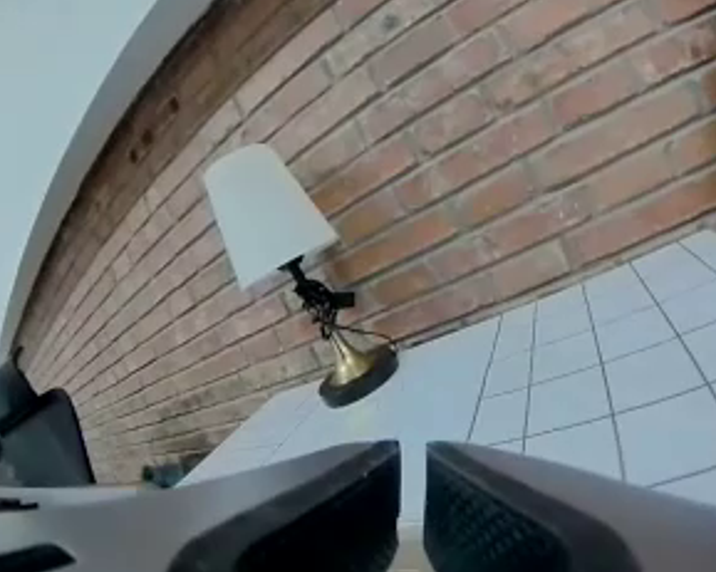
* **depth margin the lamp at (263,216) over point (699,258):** 18.4 centimetres
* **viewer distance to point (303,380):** 77.7 centimetres
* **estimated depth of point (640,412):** 20.4 centimetres
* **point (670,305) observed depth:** 27.8 centimetres
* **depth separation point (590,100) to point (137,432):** 91.5 centimetres
